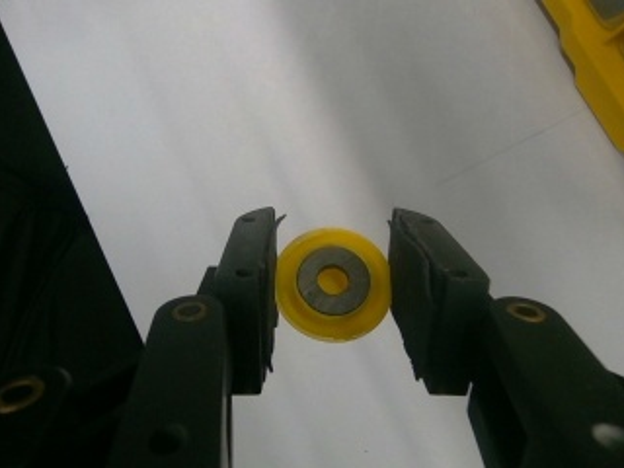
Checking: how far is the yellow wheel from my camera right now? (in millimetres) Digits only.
95

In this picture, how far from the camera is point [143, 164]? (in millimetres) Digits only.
275

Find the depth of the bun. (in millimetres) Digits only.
Not in the image.

